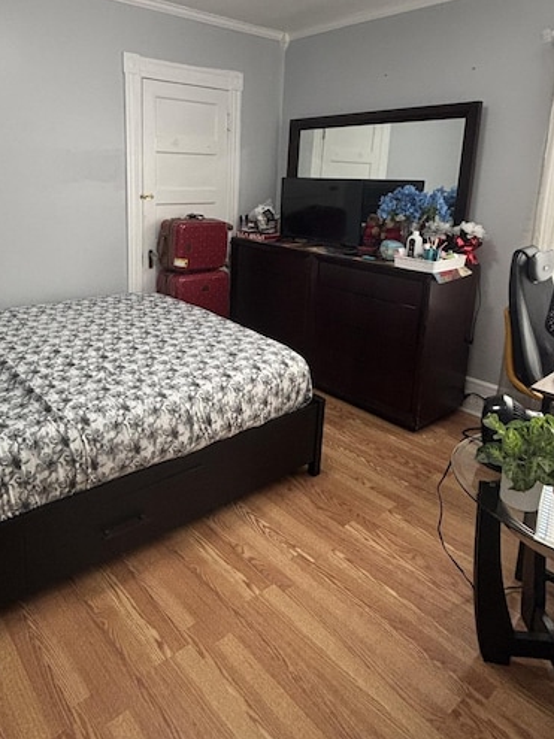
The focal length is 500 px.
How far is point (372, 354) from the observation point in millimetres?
3108

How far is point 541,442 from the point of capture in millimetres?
1548

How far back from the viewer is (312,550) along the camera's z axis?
2.14 meters

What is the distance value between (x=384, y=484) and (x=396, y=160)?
6.53 feet

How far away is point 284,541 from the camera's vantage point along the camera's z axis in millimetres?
2171

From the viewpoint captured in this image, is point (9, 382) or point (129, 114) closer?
point (9, 382)

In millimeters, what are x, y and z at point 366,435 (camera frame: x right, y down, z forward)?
(465, 321, 3011)

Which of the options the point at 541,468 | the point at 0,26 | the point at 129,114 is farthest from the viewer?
the point at 129,114

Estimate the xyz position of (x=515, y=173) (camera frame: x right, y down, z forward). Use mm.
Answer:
(1310, -1119, 2887)

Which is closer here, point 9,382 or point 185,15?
point 9,382

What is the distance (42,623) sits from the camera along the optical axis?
1694mm

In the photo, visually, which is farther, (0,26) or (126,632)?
(0,26)

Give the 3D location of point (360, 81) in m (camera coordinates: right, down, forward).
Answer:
(0.57, -1.99, 3.28)

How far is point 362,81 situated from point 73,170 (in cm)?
204

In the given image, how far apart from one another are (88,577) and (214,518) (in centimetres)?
56

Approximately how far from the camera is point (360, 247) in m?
3.32

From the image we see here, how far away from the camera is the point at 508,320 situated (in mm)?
2481

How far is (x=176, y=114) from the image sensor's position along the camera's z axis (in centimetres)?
318

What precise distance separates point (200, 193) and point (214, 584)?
8.62 ft

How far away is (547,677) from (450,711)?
1.16ft

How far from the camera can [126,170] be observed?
3058 millimetres

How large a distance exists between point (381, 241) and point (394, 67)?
114cm

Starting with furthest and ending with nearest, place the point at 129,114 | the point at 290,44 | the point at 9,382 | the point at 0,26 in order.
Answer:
the point at 290,44 > the point at 129,114 > the point at 0,26 > the point at 9,382
